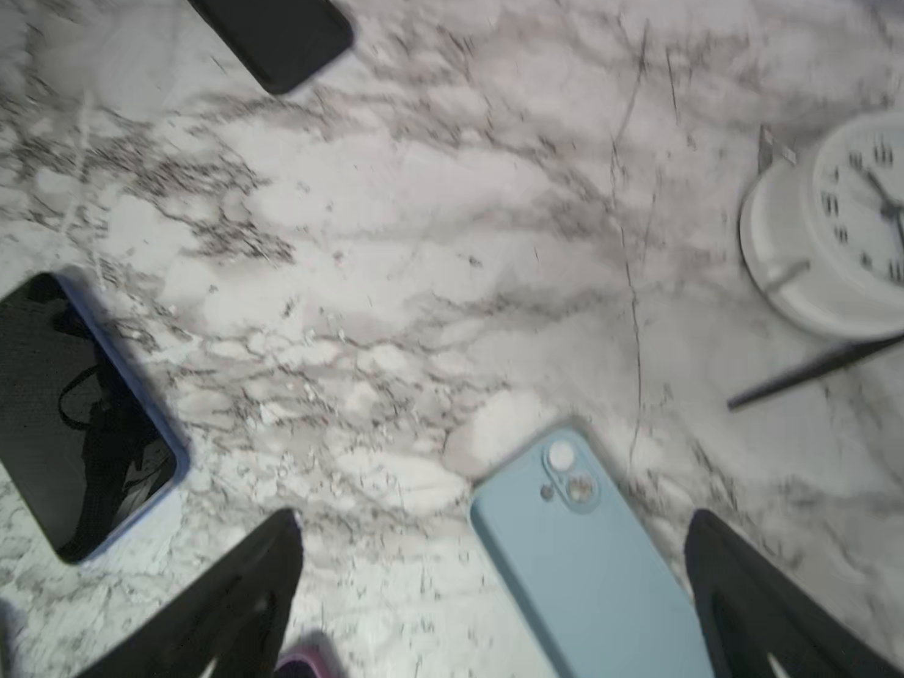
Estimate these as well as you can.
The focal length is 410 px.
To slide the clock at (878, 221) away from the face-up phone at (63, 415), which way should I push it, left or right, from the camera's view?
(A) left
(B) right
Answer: B
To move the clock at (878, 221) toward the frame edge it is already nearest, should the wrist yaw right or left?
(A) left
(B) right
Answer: A
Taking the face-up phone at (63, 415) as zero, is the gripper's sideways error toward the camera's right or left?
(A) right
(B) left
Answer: A
